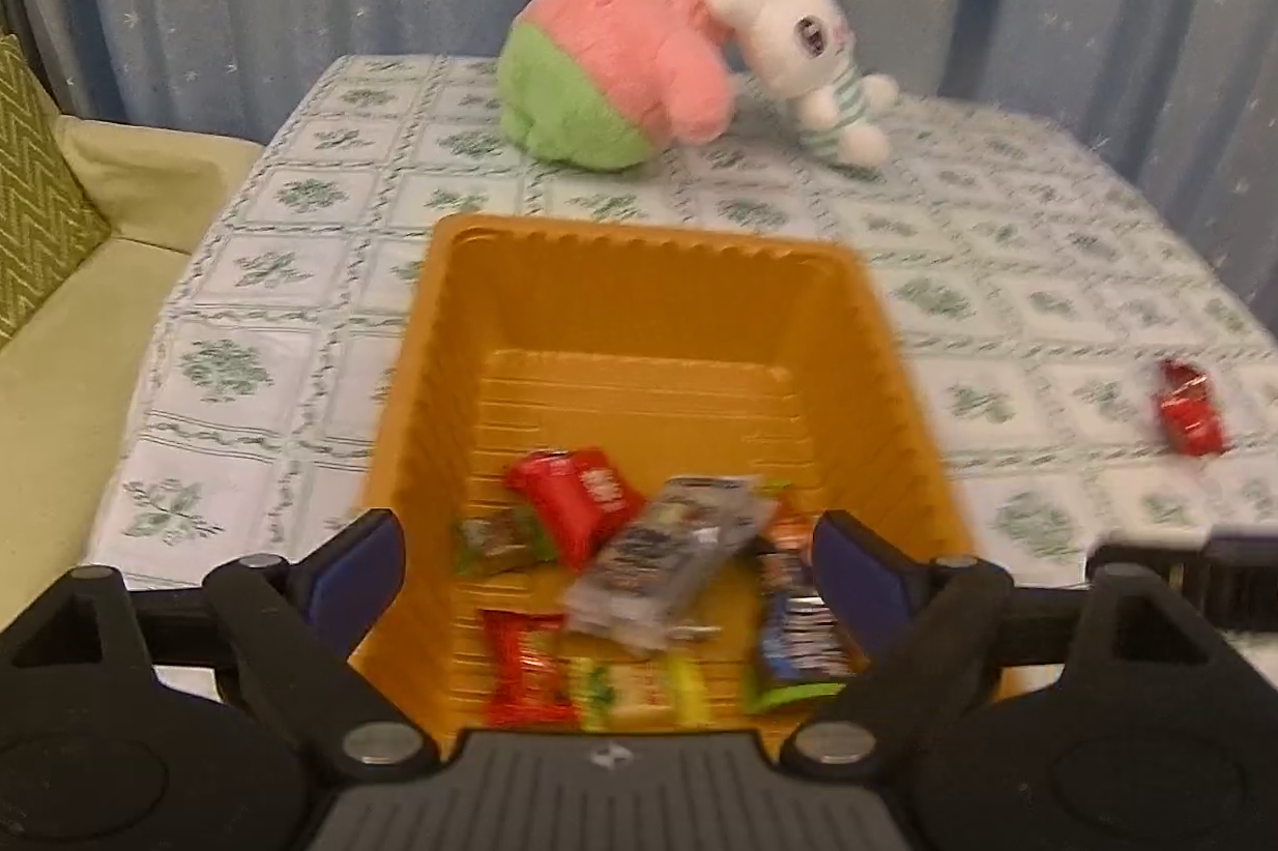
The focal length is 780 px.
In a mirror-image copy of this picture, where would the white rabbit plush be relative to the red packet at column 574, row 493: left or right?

left

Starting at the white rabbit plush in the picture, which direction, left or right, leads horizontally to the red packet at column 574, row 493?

left

